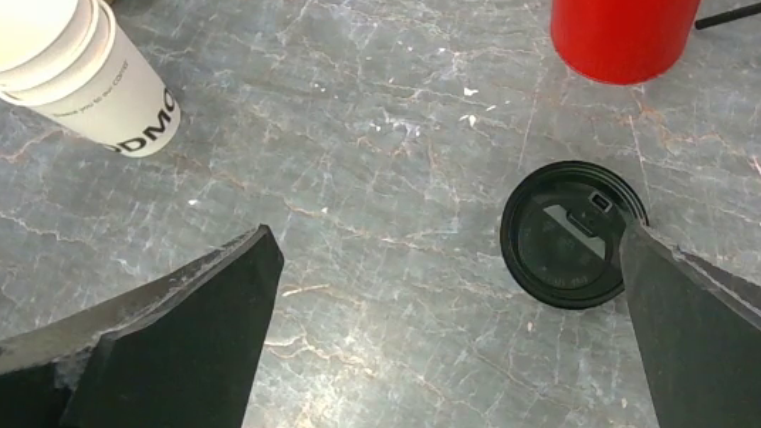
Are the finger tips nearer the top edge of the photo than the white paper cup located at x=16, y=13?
no
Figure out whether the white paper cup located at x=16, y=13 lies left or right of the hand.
left
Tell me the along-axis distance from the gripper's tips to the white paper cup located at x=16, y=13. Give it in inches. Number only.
9.2
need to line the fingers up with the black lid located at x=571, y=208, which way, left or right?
right
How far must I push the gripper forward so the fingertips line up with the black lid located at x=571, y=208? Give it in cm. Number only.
15.1
